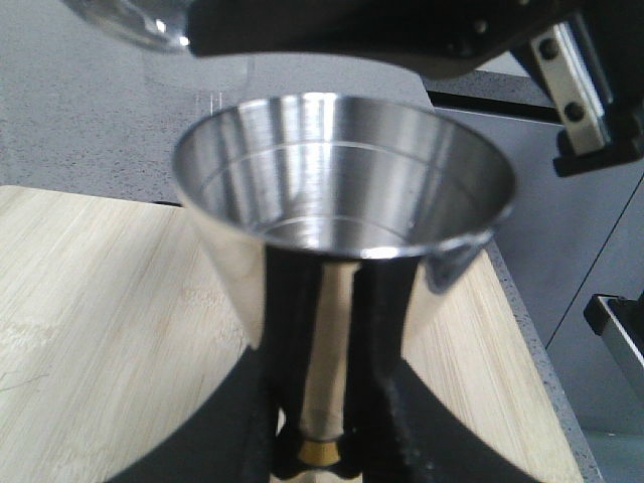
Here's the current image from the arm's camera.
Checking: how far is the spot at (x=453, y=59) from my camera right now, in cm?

11.6 centimetres

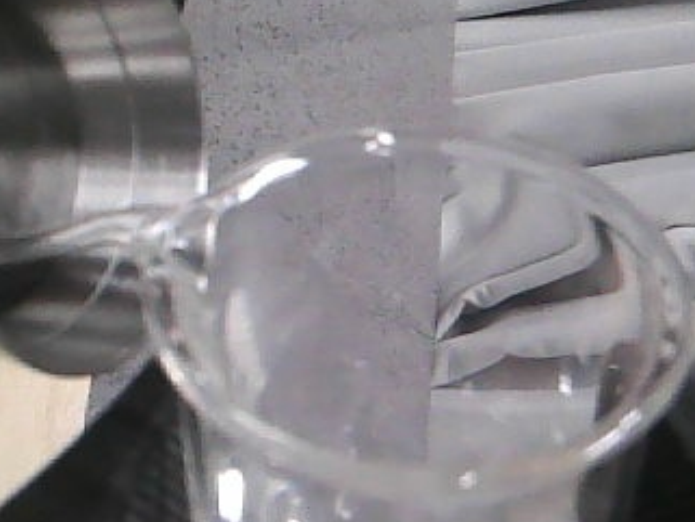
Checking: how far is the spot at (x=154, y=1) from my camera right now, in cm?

12.0 centimetres

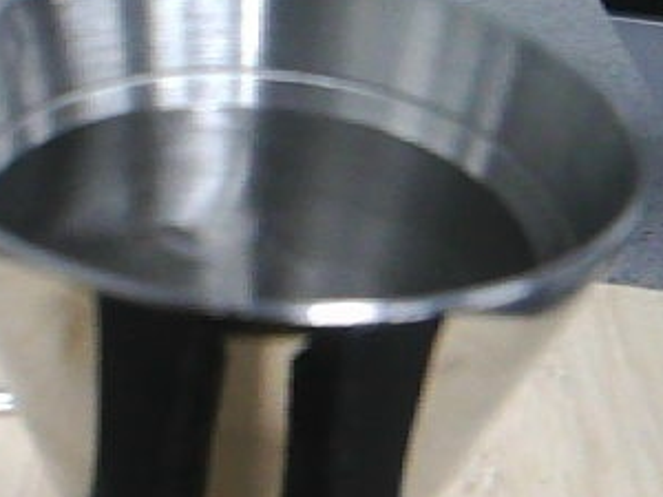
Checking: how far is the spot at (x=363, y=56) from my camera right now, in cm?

10.2 centimetres

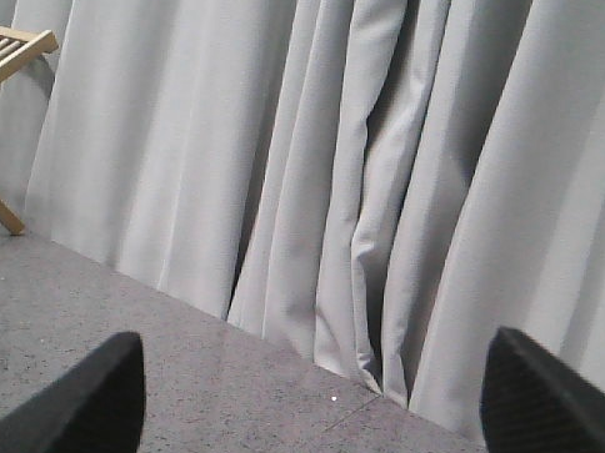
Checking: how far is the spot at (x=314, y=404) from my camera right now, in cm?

55.3 centimetres

